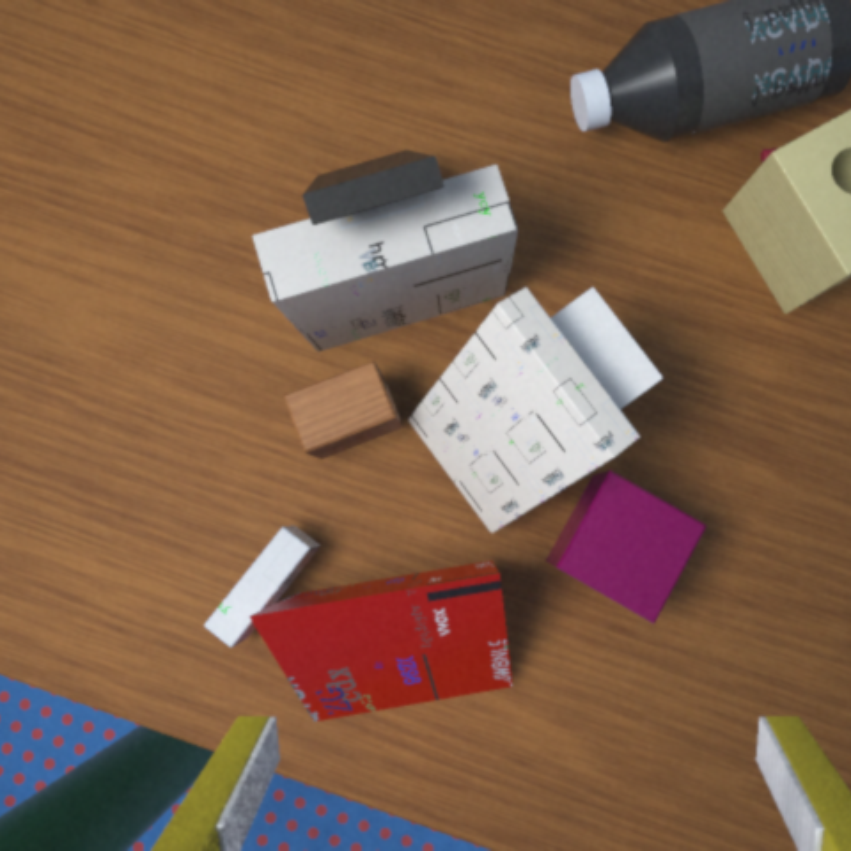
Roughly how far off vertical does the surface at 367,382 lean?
About 89 degrees.
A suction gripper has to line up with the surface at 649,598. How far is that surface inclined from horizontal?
About 0 degrees.
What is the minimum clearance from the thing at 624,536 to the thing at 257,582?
About 12.6 cm.
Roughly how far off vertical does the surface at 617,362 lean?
About 90 degrees.
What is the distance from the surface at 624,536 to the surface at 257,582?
About 18.9 cm.
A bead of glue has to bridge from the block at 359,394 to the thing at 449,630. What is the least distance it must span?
About 7.1 cm.
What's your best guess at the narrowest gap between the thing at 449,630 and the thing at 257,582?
About 0.6 cm.
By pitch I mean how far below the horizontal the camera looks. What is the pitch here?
About 83 degrees.
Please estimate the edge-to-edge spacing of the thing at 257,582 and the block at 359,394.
About 4.0 cm.
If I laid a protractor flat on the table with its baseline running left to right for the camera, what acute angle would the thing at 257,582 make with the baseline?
About 52 degrees.
